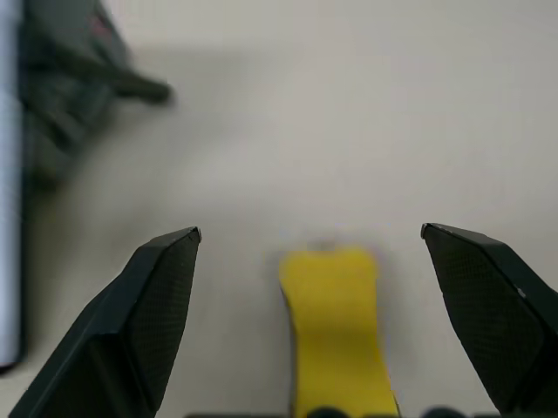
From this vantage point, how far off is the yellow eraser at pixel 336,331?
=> The depth is 12.2 cm.
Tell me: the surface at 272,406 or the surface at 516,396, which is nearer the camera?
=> I'd say the surface at 516,396.
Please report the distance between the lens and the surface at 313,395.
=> Around 11.2 cm.
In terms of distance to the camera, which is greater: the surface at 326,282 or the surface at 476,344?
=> I think the surface at 326,282.
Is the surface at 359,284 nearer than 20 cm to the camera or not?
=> yes
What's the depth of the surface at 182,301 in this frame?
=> The camera is 8.8 cm from the surface at 182,301.
